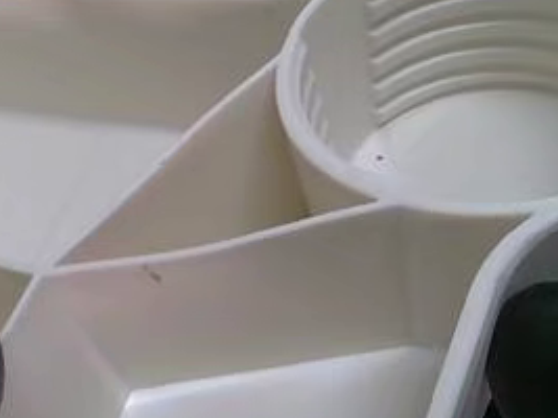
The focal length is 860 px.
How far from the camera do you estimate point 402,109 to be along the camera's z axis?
0.147m

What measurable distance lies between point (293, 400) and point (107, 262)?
0.035m

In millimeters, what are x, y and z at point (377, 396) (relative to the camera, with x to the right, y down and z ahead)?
(14, 26, 121)

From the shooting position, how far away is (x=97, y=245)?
131 millimetres

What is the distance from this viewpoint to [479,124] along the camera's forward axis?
141 millimetres

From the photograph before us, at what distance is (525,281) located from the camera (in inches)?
3.93

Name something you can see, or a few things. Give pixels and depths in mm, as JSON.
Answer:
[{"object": "socket", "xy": [521, 78], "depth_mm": 143}]

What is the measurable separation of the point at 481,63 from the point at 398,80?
0.013 m

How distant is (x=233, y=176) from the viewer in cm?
13.6

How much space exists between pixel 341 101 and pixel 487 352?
2.19 inches

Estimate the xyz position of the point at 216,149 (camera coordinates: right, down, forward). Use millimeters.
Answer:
(-10, -10, 135)

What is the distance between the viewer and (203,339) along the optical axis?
0.128 meters

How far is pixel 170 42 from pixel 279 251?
0.056 m

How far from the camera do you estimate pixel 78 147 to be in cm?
16.3

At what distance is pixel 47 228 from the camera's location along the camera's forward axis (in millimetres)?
150
